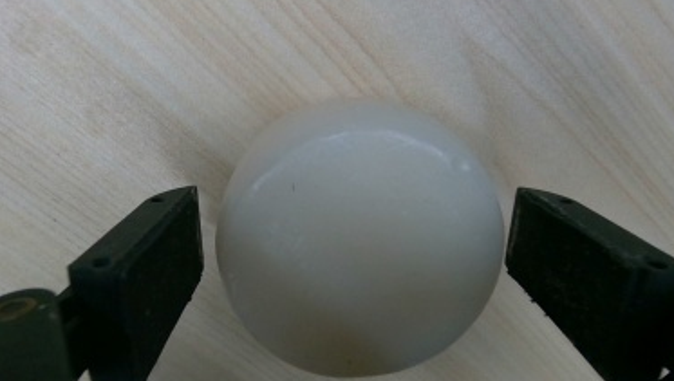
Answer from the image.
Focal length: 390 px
- What's the depth to the wooden table near (74, 74)? Answer in centimetres. Number only.
= 10.0
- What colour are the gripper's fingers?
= Black
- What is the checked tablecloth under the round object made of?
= It's a wood-grain surface, not a checked tablecloth.
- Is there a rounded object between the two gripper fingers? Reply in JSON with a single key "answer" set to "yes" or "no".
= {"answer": "yes"}
